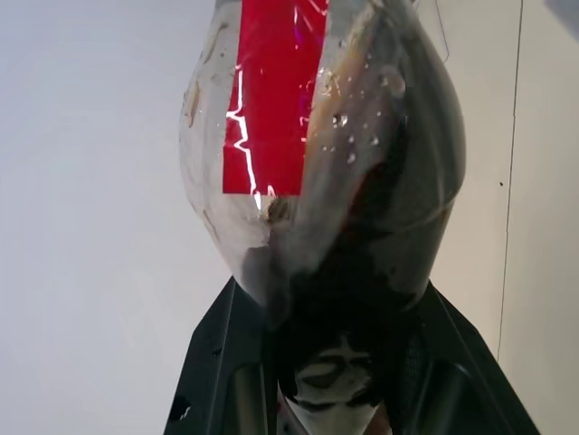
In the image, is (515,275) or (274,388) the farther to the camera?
(515,275)

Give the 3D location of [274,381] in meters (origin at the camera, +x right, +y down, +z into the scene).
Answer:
(-0.003, 0.031, 0.067)

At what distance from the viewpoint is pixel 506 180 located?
0.285 meters

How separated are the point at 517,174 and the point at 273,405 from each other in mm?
289

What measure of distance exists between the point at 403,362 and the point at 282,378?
0.076 feet

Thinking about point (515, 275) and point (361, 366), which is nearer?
point (361, 366)

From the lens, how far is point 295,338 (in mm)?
64

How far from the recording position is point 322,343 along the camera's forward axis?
64 millimetres

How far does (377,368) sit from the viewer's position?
0.221 feet

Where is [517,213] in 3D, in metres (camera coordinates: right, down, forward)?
(0.172, -0.003, 0.267)

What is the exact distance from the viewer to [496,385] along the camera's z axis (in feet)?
0.192

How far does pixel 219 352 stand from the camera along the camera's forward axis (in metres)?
0.061

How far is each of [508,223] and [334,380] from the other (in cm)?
25.9

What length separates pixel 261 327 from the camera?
65 millimetres

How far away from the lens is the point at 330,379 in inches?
2.67
